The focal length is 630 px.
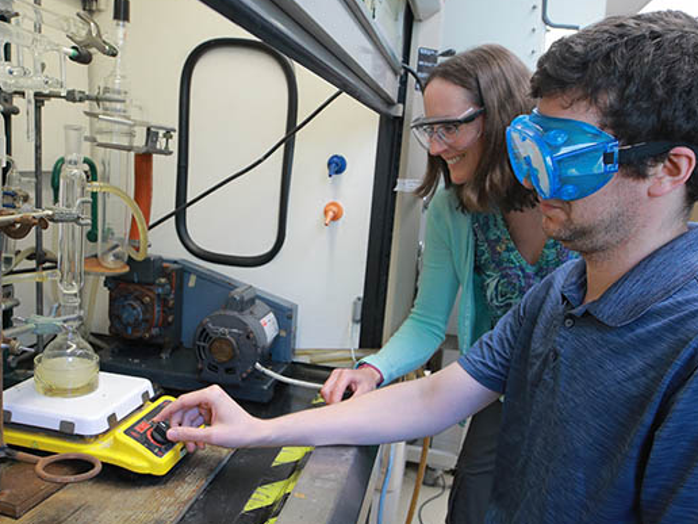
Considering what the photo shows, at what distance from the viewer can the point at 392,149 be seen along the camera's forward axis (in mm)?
2109

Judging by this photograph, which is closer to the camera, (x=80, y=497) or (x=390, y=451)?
(x=80, y=497)

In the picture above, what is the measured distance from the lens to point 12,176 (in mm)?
1107

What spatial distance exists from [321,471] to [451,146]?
736mm

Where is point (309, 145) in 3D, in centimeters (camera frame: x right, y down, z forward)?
(-14, -38, 213)

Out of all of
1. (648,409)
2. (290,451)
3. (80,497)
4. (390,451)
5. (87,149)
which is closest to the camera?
(648,409)

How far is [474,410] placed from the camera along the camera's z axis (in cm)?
118

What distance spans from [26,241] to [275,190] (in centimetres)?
81

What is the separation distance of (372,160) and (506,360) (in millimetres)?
1151

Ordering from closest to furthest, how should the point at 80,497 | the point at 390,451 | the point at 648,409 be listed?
the point at 648,409 < the point at 80,497 < the point at 390,451

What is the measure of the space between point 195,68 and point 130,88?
0.23 metres

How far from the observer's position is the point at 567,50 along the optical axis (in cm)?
86

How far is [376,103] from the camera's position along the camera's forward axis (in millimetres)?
1539

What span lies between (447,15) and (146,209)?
1.34m

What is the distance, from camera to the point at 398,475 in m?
1.90

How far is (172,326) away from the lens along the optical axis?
5.72 feet

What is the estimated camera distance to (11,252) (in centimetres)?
134

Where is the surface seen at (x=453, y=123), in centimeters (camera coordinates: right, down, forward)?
(21, -28, 136)

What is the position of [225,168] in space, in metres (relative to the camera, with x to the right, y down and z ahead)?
(-0.42, -0.31, 2.12)

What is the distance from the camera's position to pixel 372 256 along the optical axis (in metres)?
2.15

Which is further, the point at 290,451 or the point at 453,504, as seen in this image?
the point at 453,504

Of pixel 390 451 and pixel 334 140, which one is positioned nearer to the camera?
pixel 390 451

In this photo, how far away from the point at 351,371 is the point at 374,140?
1.00 metres
